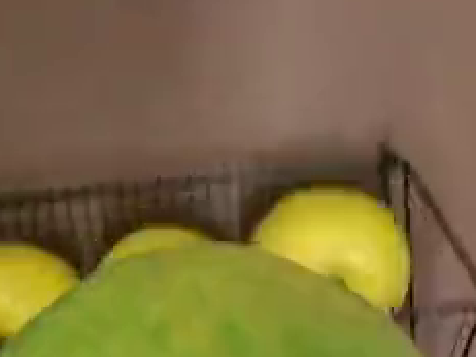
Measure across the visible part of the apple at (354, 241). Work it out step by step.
Real size: about 9.5 cm
Opposite edges: (278, 203), (408, 269)
Size in the image = sqrt((408 - 278)^2 + (269 - 203)^2) = 146 px
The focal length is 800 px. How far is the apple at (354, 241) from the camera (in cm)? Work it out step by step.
Distance from the camera = focal length * real size / size in the image = 800 * 9.5 / 146 = 52.1 cm
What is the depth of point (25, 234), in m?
0.577
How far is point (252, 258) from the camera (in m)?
0.114
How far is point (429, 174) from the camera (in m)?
0.599
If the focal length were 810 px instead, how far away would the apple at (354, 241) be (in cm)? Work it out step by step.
Distance from the camera = focal length * real size / size in the image = 810 * 9.5 / 146 = 52.7 cm
